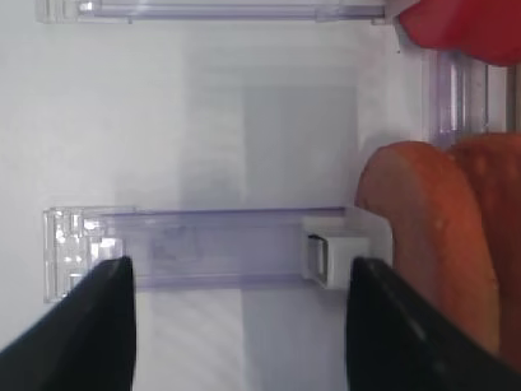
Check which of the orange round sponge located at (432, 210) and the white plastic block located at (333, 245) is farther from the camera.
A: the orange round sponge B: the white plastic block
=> B: the white plastic block
